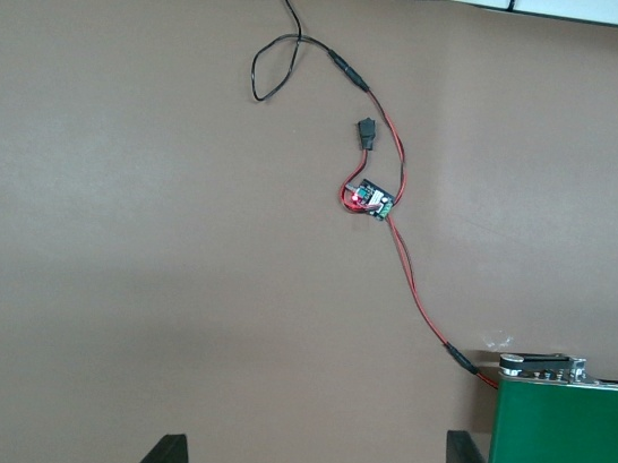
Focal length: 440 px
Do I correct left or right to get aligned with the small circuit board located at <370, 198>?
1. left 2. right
2
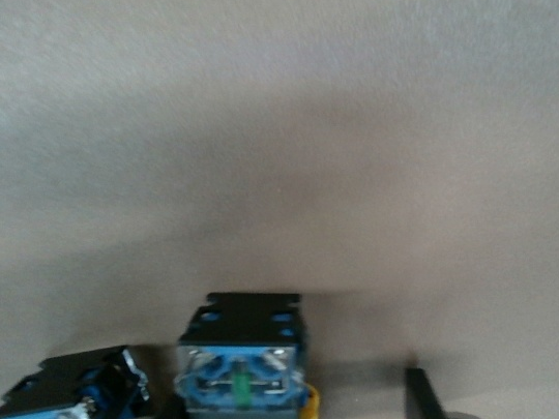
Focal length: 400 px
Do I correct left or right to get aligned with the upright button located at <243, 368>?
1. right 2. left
2
